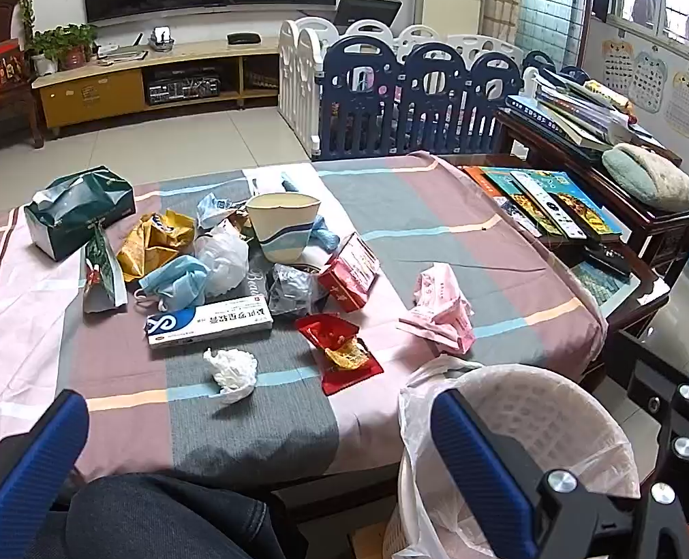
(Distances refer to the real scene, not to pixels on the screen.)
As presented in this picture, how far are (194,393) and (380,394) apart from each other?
0.188 meters

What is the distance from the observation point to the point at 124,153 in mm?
1872

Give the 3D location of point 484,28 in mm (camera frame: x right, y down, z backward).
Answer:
(1162, -1863, -2655)

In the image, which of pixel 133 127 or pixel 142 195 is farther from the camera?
pixel 133 127

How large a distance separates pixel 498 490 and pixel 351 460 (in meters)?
0.354

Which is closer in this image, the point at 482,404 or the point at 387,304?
the point at 482,404

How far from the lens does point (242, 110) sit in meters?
2.391

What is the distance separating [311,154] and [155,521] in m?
1.830

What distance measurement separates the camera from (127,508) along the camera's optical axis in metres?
0.231

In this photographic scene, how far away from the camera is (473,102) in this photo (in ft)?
6.377

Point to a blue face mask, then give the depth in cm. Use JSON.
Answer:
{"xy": [173, 279], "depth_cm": 45.2}

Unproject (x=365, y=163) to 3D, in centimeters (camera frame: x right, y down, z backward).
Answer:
(4.8, -23.5, -83.2)

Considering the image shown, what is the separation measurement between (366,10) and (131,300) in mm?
2828

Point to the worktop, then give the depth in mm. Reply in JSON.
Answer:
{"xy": [16, 329], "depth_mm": 394}

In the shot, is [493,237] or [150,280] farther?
[493,237]

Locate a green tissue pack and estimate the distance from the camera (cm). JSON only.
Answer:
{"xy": [80, 209], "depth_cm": 51.0}

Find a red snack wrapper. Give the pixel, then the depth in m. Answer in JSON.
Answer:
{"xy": [339, 351], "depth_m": 0.439}

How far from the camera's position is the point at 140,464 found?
0.316m

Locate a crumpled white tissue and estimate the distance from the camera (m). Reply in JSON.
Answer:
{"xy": [232, 368], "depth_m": 0.381}

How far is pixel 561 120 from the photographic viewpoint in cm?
84.5

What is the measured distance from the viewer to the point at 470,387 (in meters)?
0.426

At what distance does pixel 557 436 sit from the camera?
45.0cm

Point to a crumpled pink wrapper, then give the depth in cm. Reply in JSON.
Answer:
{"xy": [438, 307], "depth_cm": 45.7}
